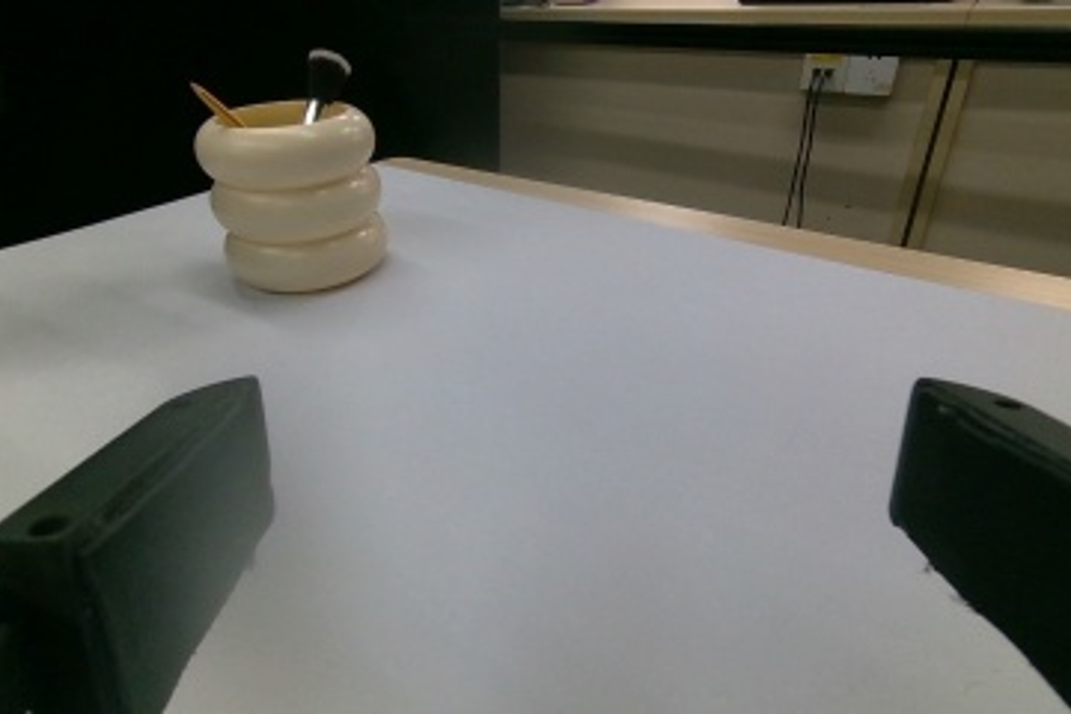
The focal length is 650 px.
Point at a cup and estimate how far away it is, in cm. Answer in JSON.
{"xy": [293, 197], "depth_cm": 36.4}
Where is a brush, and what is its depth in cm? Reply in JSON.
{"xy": [328, 66], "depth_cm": 38.9}
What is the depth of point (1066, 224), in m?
1.22
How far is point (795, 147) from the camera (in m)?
1.40
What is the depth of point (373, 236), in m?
0.41
